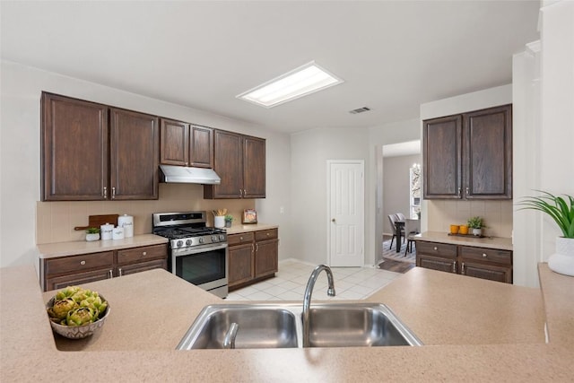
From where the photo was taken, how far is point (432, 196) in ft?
11.3

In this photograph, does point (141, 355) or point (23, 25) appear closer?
point (141, 355)

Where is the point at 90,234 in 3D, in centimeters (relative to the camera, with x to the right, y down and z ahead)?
(-218, 48, 292)

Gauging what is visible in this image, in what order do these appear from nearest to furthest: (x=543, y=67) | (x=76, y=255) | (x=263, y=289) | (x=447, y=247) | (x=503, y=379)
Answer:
(x=503, y=379) → (x=543, y=67) → (x=76, y=255) → (x=447, y=247) → (x=263, y=289)

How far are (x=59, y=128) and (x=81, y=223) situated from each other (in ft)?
3.47

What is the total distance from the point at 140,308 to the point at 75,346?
35 cm

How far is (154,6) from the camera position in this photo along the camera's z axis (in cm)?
180

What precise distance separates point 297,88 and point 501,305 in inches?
115

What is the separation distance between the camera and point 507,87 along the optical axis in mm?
3020

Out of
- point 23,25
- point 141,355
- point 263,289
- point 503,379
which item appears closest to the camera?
point 503,379

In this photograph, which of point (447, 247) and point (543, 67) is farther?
point (447, 247)

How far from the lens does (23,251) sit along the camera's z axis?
2627 millimetres

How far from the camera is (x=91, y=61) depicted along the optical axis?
2518mm

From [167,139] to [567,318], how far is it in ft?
12.1

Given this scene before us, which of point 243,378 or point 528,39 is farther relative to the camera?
point 528,39

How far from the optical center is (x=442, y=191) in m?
3.37

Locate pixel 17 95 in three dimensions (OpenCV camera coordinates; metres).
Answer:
(-2.66, -0.95, 2.60)

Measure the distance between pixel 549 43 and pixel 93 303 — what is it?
8.69 feet

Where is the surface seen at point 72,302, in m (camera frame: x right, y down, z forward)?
(-0.81, 0.42, 0.99)

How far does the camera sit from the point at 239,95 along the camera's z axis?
337 centimetres

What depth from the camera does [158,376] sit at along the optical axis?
1.73 ft

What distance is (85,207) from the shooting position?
3.02 m

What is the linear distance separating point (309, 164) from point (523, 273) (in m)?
3.58
